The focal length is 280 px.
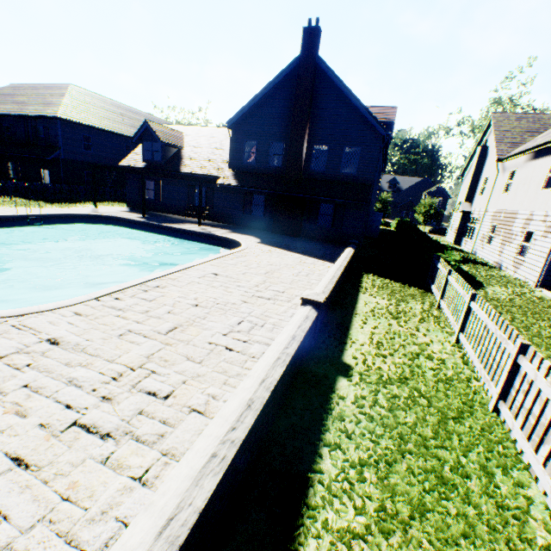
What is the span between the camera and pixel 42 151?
25.5 m

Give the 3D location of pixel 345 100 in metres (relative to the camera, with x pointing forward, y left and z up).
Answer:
(16.72, -4.26, 10.63)

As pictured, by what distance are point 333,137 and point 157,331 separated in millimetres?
16636

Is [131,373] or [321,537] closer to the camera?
[321,537]

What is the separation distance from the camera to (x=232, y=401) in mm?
2793

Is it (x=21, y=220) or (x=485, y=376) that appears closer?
(x=485, y=376)

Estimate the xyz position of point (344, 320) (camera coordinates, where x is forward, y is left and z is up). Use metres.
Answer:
(7.07, -1.78, -1.16)

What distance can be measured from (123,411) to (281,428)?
2.02 m

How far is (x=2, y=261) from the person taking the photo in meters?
14.7

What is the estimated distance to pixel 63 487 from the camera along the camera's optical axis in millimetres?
2592

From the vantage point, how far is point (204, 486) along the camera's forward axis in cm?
199

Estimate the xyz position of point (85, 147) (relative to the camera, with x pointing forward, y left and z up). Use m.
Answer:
(31.06, 21.40, 14.41)

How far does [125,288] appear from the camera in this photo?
717cm

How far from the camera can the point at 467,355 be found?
19.3 ft

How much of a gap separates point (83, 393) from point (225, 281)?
5286 millimetres

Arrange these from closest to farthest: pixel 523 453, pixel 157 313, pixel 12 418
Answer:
pixel 12 418, pixel 523 453, pixel 157 313

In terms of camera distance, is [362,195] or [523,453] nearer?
[523,453]

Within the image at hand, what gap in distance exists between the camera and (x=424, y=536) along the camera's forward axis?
2.58 m

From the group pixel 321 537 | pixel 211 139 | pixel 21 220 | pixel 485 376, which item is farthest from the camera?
pixel 211 139

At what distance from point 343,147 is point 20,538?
19.3 meters

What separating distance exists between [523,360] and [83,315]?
25.1ft

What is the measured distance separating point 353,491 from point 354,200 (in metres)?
15.9

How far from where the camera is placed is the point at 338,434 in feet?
11.7
